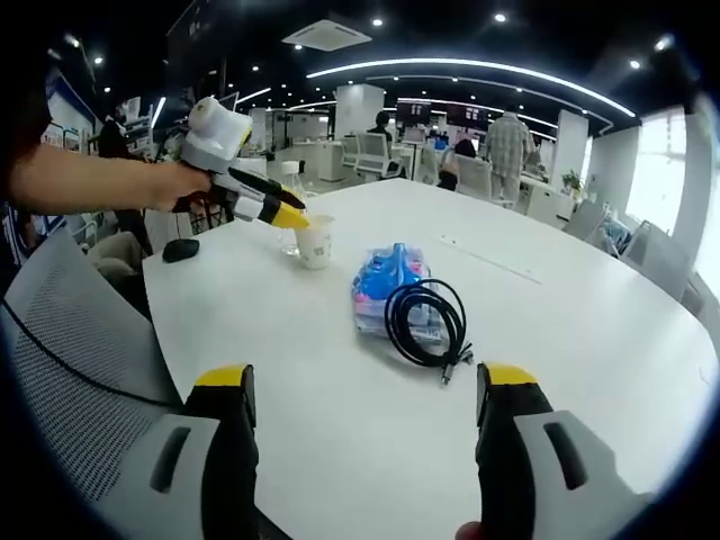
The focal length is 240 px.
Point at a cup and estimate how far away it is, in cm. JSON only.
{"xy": [313, 239], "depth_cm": 38.1}
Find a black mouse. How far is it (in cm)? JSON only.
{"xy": [183, 248], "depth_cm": 41.3}
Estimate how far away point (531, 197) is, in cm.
230.7
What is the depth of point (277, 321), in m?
0.304
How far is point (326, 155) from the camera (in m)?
4.036
